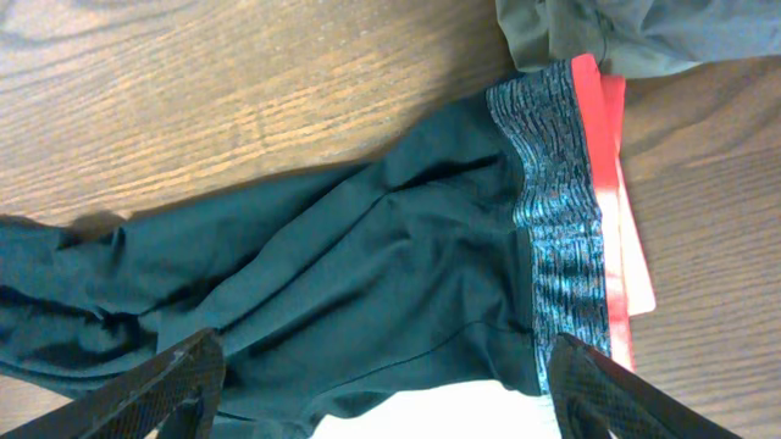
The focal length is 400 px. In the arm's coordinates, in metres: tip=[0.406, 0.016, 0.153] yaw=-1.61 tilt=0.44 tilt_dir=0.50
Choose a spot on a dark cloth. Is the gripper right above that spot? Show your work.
Dark cloth: at (354, 268)
Where the gripper would land: (447, 261)
Gap right in the image ≈ -0.059 m
Gap up in the image ≈ -0.006 m
Image right, in the arm's axes = (cos(yaw), sin(yaw)) = (cos(-1.61), sin(-1.61)) = (-0.039, -0.999)
Image up, in the arm's axes = (-sin(yaw), cos(yaw)) = (0.999, -0.039)
Move = gap right × image right + gap up × image up = -0.059 × (-0.039, -0.999) + (-0.006) × (0.999, -0.039) = (-0.004, 0.059) m
Target = tip + move = (0.406, 0.016) + (-0.004, 0.059) = (0.402, 0.075) m
Length of the move = √((-0.004)² + 0.059²) = 0.059 m
Lined up (within 0.02 m)? 0.059 ≥ 0.02, so no
